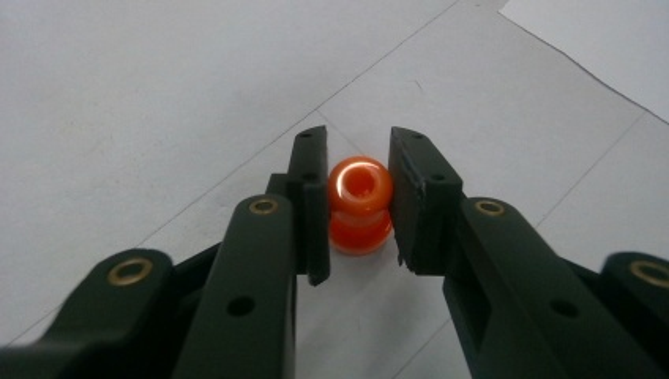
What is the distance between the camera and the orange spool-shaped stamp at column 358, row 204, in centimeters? 10.0 cm
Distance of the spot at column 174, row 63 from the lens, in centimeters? 15.5 cm
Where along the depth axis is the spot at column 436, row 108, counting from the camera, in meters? 0.141 m
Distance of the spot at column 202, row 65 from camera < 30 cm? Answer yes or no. Yes
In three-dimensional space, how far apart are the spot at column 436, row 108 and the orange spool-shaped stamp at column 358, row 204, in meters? 0.066 m
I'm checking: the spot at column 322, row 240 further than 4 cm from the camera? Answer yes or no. Yes
